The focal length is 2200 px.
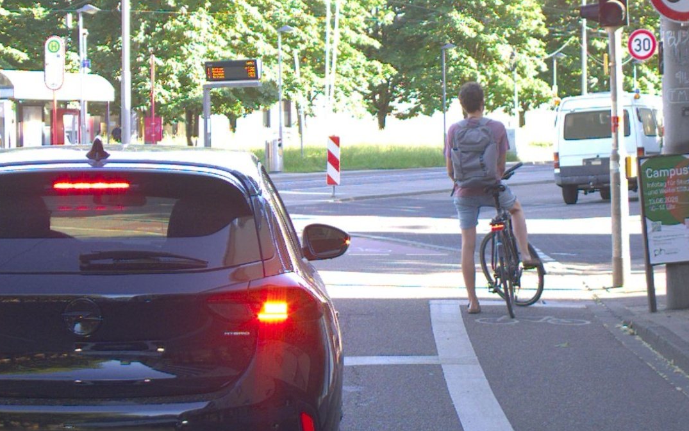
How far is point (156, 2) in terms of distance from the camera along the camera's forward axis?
7494cm

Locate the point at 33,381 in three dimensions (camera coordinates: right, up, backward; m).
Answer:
(-0.99, -0.53, -6.99)

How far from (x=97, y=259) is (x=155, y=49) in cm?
6889

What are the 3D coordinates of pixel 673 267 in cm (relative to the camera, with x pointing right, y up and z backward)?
(356, -56, -2403)

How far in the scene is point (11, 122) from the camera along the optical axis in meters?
58.9

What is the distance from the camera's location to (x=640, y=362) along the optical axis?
570 inches

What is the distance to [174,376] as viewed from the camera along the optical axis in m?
6.91

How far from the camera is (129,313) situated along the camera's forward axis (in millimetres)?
6949

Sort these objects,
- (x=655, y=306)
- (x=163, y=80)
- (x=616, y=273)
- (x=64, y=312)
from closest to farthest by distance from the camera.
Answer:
(x=64, y=312) → (x=655, y=306) → (x=616, y=273) → (x=163, y=80)

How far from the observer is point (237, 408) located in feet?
22.8

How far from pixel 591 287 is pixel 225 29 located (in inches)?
2178

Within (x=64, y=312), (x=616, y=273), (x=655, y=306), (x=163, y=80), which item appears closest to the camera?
(x=64, y=312)

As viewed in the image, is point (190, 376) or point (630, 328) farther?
point (630, 328)

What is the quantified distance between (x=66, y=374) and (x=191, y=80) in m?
69.3

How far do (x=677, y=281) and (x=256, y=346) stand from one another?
597 inches

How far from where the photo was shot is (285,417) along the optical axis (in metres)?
7.03

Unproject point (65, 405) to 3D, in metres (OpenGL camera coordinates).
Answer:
(-0.88, -0.59, -6.88)

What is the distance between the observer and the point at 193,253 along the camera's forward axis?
7.06 meters

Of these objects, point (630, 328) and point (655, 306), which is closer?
point (630, 328)

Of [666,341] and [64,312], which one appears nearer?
[64,312]

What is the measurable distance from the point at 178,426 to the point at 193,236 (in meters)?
0.65

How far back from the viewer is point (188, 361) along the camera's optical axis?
6.97m

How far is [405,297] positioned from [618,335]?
355 cm
